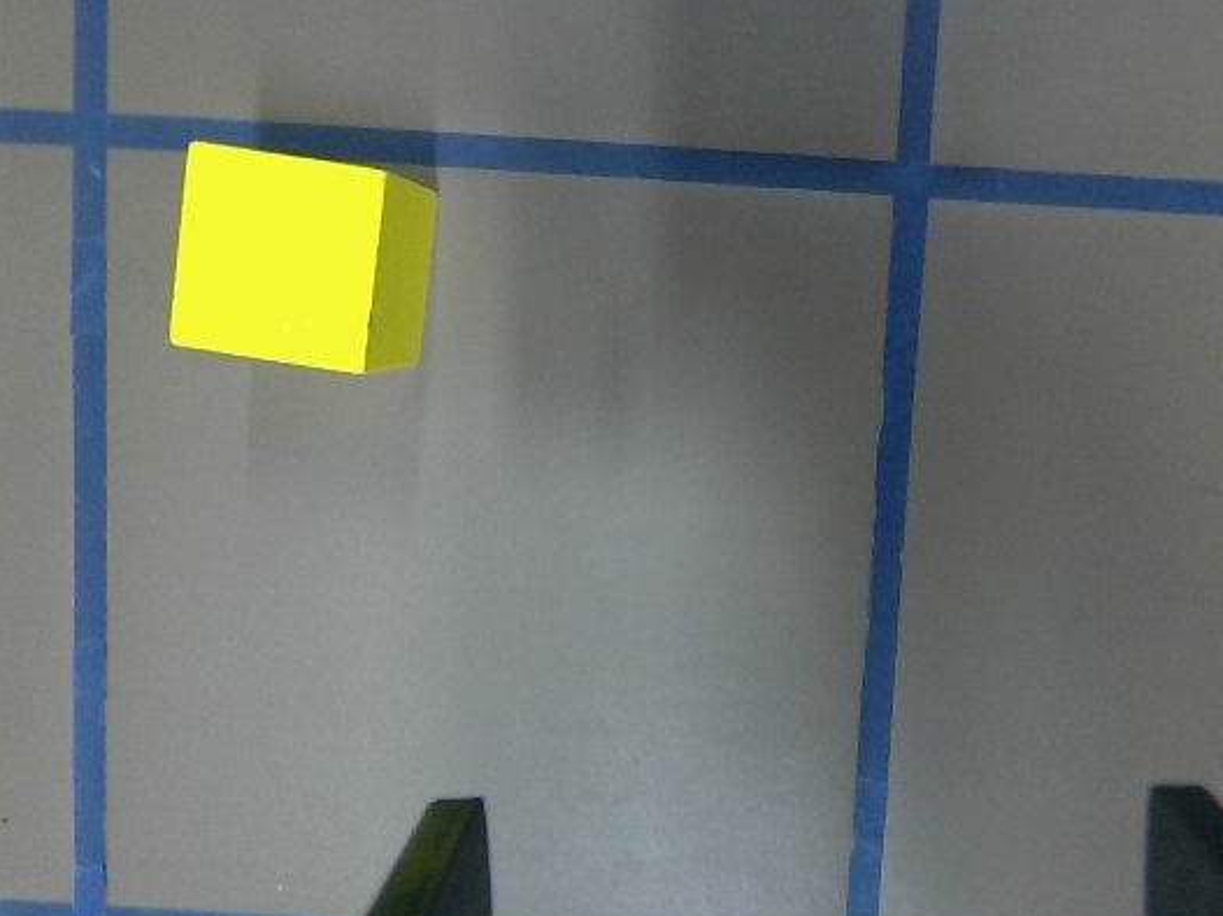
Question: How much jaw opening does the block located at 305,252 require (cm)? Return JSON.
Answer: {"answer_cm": 6.5}

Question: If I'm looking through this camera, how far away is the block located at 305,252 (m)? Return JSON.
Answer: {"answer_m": 0.267}

